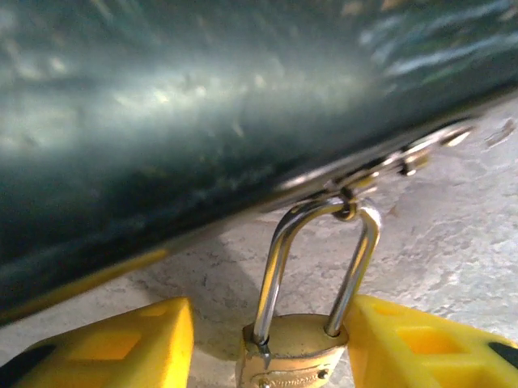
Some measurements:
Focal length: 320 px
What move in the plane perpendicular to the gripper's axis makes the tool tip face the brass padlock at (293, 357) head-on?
Right 0.3 inches / down 0.1 inches.
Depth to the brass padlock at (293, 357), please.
3.3 inches.
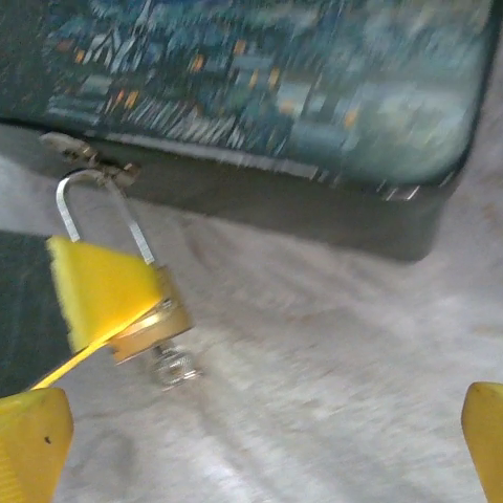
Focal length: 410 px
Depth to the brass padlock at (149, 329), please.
5.7 inches.
